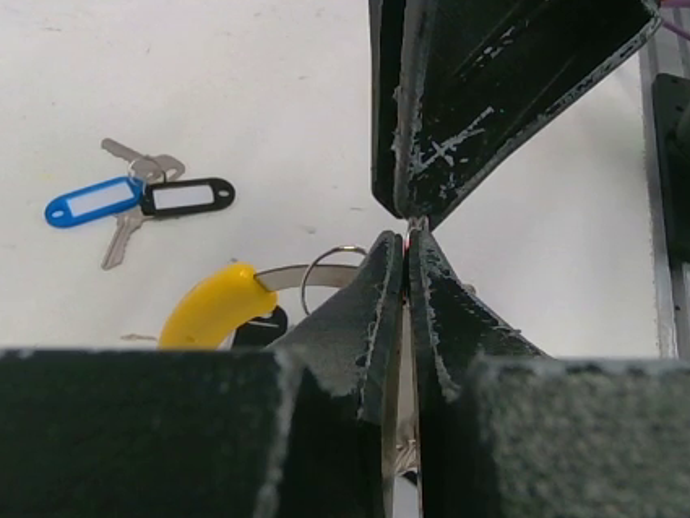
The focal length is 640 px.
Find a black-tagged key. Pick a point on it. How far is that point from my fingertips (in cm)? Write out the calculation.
Where the fingertips would meet: pixel (410, 244), depth: about 14.9 cm
Black-tagged key: pixel (190, 197), depth: about 33.5 cm
Forward = object depth - fingertip depth = 33.5 - 14.9 = 18.6 cm
Right of the fingertips: about -11.5 cm
Down from the fingertips: about -0.2 cm
Straight-line distance = sqrt(forward^2 + right^2 + down^2) = sqrt(18.6^2 + (-11.5)^2 + (-0.2)^2) = 21.9 cm
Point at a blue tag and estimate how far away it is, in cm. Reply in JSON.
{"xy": [111, 197], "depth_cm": 32.7}
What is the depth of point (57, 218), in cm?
31.3
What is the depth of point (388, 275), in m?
0.111
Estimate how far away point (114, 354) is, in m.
0.035
